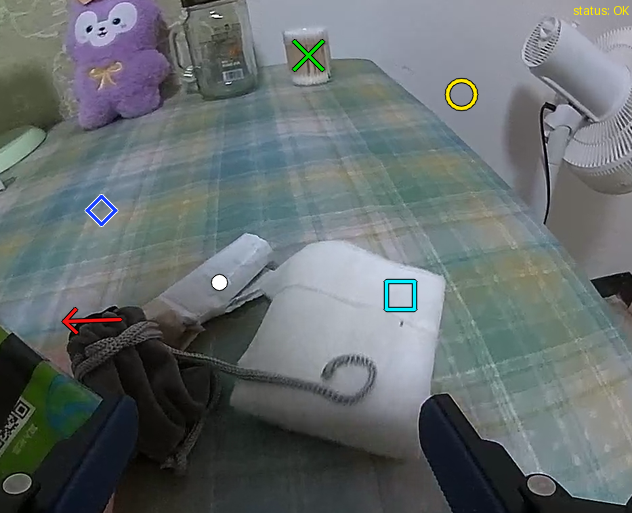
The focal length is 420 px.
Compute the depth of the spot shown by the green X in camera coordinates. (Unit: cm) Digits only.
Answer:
47.4
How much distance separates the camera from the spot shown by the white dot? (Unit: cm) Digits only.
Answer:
20.2
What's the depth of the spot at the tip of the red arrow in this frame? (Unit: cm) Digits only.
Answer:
21.0
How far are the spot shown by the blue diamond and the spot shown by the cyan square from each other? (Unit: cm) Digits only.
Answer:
25.2
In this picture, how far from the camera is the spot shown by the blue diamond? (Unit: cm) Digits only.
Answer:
30.4
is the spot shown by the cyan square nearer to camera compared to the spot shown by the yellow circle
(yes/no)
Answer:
Yes
